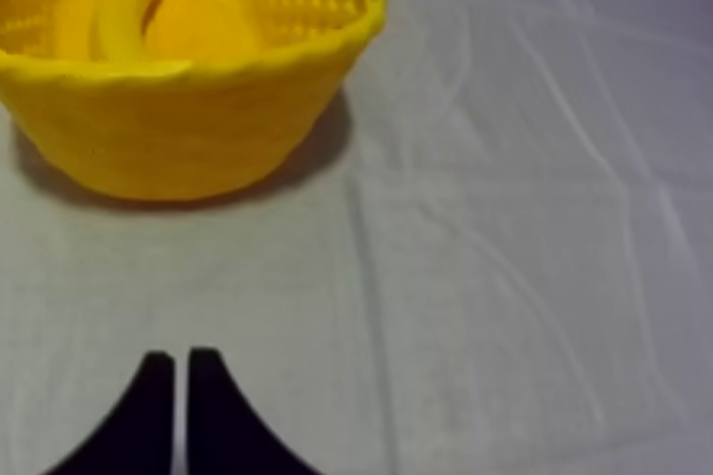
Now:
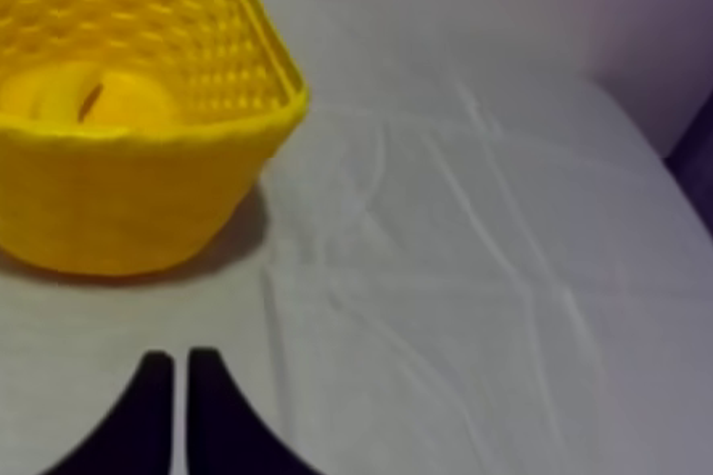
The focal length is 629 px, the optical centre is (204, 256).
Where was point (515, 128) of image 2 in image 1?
[605, 3]
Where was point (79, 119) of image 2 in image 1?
[142, 32]
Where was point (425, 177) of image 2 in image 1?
[514, 64]
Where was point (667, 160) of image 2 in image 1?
out of view
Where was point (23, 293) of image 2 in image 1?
[100, 227]
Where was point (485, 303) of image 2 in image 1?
[579, 204]
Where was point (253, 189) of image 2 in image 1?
[334, 95]
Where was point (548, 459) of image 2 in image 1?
[639, 378]
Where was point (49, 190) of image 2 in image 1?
[113, 131]
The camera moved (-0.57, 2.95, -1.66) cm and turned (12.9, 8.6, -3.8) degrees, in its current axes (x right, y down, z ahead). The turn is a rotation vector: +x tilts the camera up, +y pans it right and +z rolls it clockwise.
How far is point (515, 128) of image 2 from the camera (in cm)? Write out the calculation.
Same point in image 1: (605, 3)
Lens distortion: too large to triangulate
Depth by eye ≈ 54.0 cm
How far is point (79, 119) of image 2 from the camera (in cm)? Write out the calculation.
Same point in image 1: (142, 32)
Lens distortion: too large to triangulate
Depth by eye ≈ 39.6 cm
